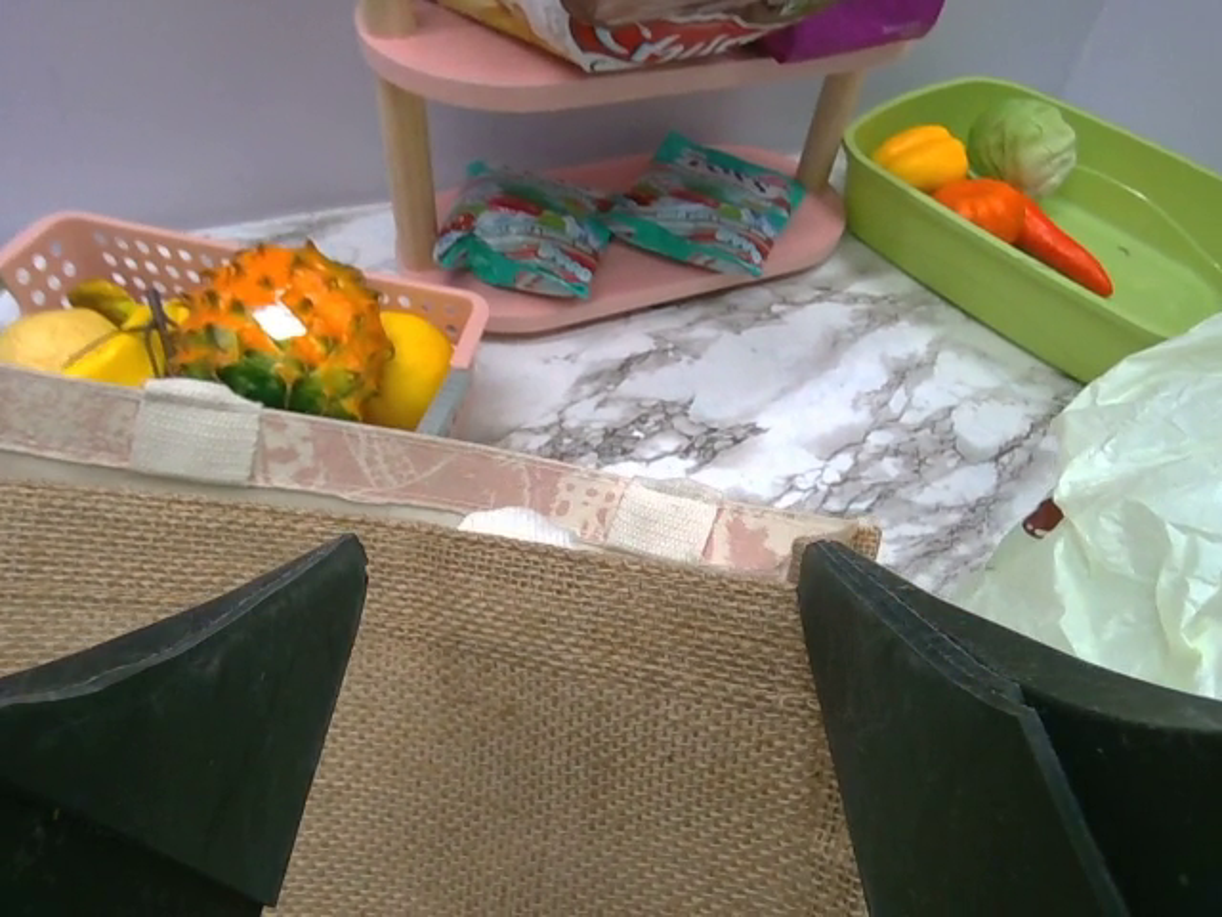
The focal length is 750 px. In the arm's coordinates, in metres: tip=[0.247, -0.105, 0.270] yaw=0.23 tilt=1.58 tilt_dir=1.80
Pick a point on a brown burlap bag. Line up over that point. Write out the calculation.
Brown burlap bag: at (575, 734)
Spot straight below the gripper: (576, 636)
Error right in the picture ≈ 0.000 m
Error up in the picture ≈ -0.016 m
Picture right, in the arm's axes = (cos(yaw), sin(yaw)) = (cos(0.23), sin(0.23)) = (0.974, 0.228)
Picture up, in the arm's axes = (-sin(yaw), cos(yaw)) = (-0.228, 0.974)
Move = error right · picture right + error up · picture up = 0.000 · (0.974, 0.228) + (-0.016) · (-0.228, 0.974) = (0.004, -0.016) m
New position = tip + move = (0.247, -0.105) + (0.004, -0.016) = (0.251, -0.121) m
Distance to move = √(0.004² + (-0.016)²) = 0.016 m
Lined up to begin with (within 0.02 m)? 0.016 < 0.02, so yes
